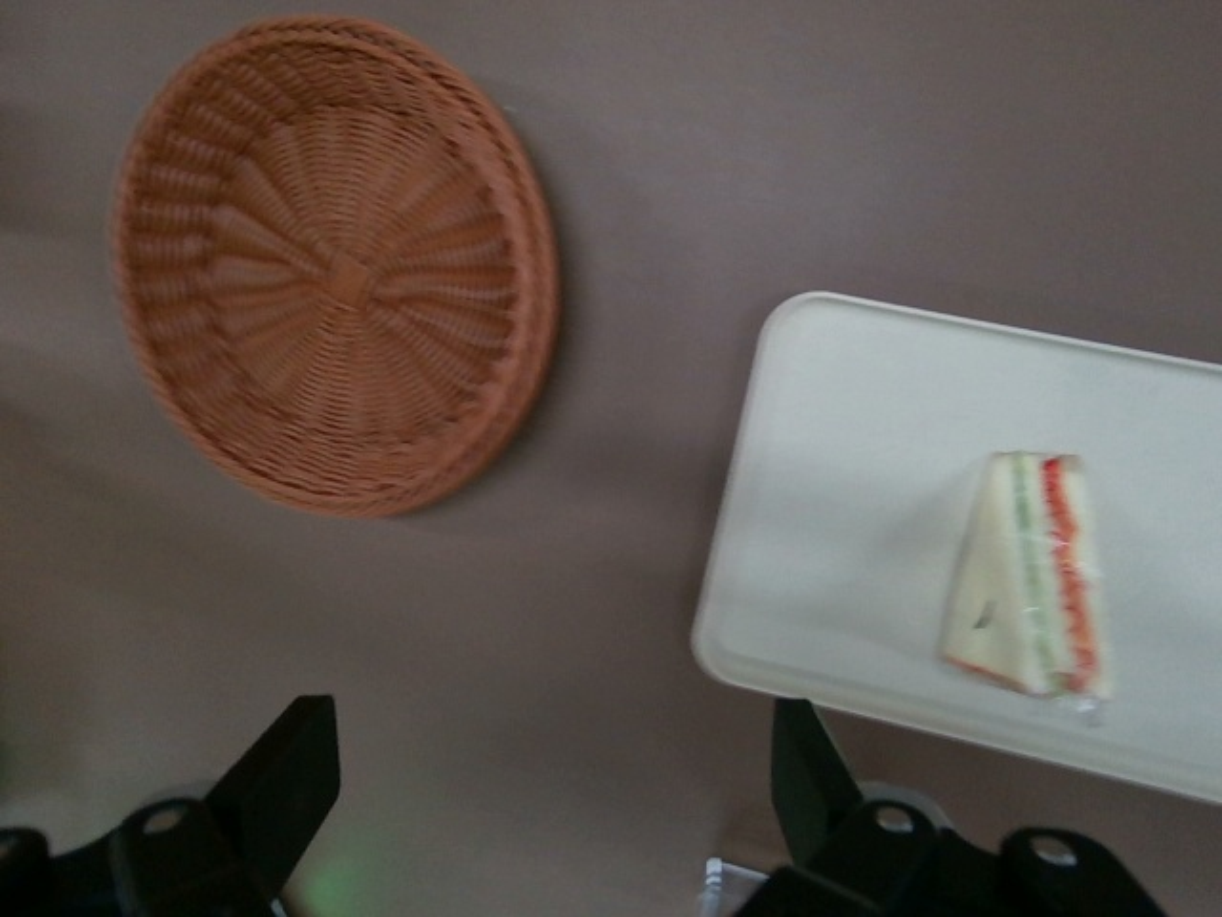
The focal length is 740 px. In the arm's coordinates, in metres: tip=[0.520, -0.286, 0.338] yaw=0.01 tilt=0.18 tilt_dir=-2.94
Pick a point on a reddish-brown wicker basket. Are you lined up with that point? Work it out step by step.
Reddish-brown wicker basket: at (337, 260)
Going straight down, the gripper lands at: (683, 448)
Error right in the picture: about -0.225 m
Error up in the picture: about 0.123 m
Picture right, in the arm's axes = (cos(yaw), sin(yaw)) = (cos(0.01), sin(0.01)) = (1.000, 0.010)
Picture up, in the arm's axes = (-sin(yaw), cos(yaw)) = (-0.010, 1.000)
Move = error right * picture right + error up * picture up = -0.225 * (1.000, 0.010) + 0.123 * (-0.010, 1.000) = (-0.226, 0.121) m
Target = tip + move = (0.520, -0.286) + (-0.226, 0.121) = (0.294, -0.165) m
Length of the move = sqrt((-0.226)^2 + 0.121^2) = 0.256 m
Lined up (within 0.02 m)? 0.256 >= 0.02, so no
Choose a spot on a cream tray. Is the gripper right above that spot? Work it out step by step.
Cream tray: at (860, 478)
Going straight down, the gripper lands at: (683, 448)
Error right in the picture: about 0.112 m
Error up in the picture: about -0.017 m
Picture right, in the arm's axes = (cos(yaw), sin(yaw)) = (cos(0.01), sin(0.01)) = (1.000, 0.010)
Picture up, in the arm's axes = (-sin(yaw), cos(yaw)) = (-0.010, 1.000)
Move = error right * picture right + error up * picture up = 0.112 * (1.000, 0.010) + (-0.017) * (-0.010, 1.000) = (0.112, -0.016) m
Target = tip + move = (0.520, -0.286) + (0.112, -0.016) = (0.632, -0.302) m
Length of the move = sqrt(0.112^2 + (-0.016)^2) = 0.113 m
Lined up (within 0.02 m)? 0.113 >= 0.02, so no
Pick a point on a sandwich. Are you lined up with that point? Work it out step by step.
Sandwich: at (1030, 575)
Going straight down, the gripper lands at: (683, 448)
Error right in the picture: about 0.191 m
Error up in the picture: about -0.051 m
Picture right, in the arm's axes = (cos(yaw), sin(yaw)) = (cos(0.01), sin(0.01)) = (1.000, 0.010)
Picture up, in the arm's axes = (-sin(yaw), cos(yaw)) = (-0.010, 1.000)
Move = error right * picture right + error up * picture up = 0.191 * (1.000, 0.010) + (-0.051) * (-0.010, 1.000) = (0.192, -0.049) m
Target = tip + move = (0.520, -0.286) + (0.192, -0.049) = (0.712, -0.335) m
Length of the move = sqrt(0.192^2 + (-0.049)^2) = 0.198 m
Lined up (within 0.02 m)? 0.198 >= 0.02, so no
